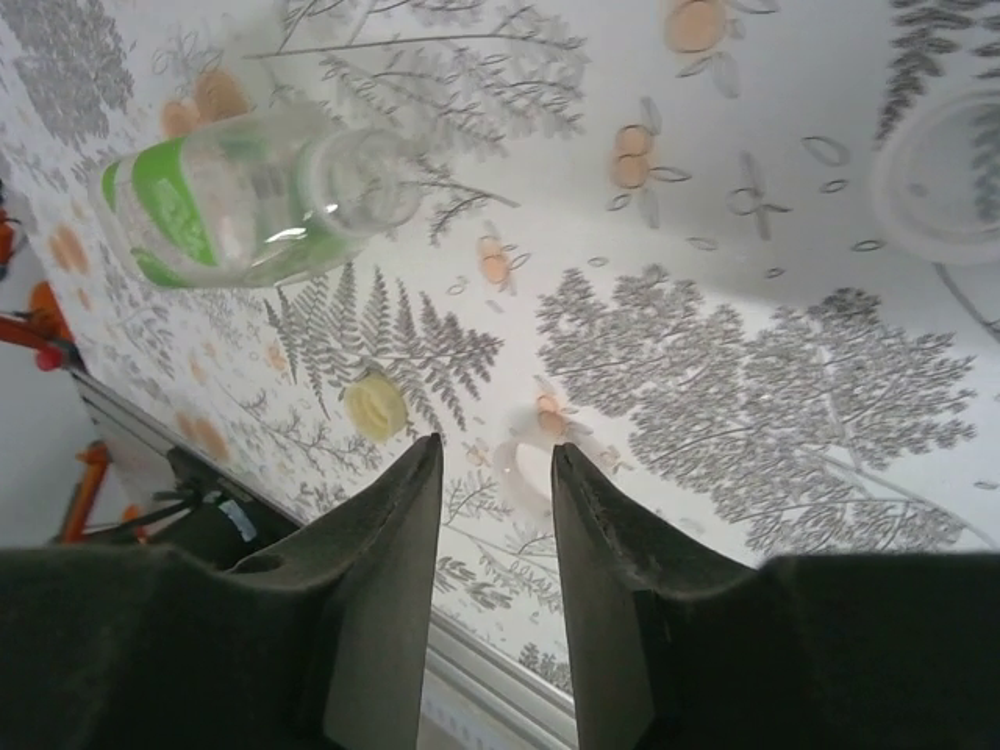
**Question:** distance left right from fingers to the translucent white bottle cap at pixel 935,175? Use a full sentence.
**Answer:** The side offset from the fingertips to the translucent white bottle cap at pixel 935,175 works out to 9.0 cm right.

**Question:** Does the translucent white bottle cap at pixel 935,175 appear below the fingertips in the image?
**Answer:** No.

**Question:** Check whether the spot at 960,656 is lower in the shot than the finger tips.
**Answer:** Yes.

